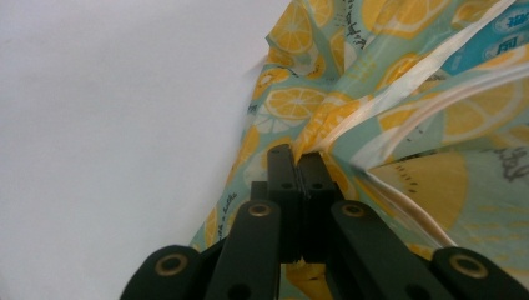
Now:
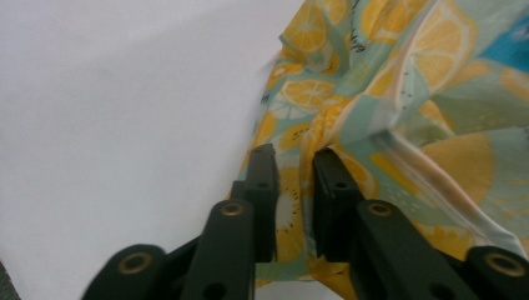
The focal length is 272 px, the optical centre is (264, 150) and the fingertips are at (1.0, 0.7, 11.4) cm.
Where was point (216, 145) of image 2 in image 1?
[203, 155]
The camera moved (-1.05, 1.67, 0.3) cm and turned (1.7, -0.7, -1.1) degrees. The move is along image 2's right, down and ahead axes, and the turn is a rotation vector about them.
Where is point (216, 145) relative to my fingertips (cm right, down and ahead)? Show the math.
Same point in image 1: (203, 155)
Lens distortion: small
Corrected for the turn = (203, 155) rotated by (-1.7, 0.7, 1.1) degrees = (206, 162)
Disparity in y = 162 - 145 = 17 px
Pixels from centre = 162 - 150 = 12 px
Depth = (focal length * move down - pixels from centre * move ahead) / disparity = (272 * 1.67 - 12 * 0.3) / 17 = (454.24 - 3.6) / 17 = 450.64 / 17 = 26.5 cm
Right of the camera = (x - centre x) * depth / focal length = (216 - 264) * 26.5 / 272 = -4.7 cm
Down from the camera = (y - centre y) * depth / focal length = (145 - 150) * 26.5 / 272 = -0.5 cm
From the fingertips = (right, down, depth) - fingertips = (-4.7, -0.5, 26.5) - (1.0, 0.7, 11.4) = (-5.7, -1.2, 15.1) cm
Would closing now pinch that exact spot? no
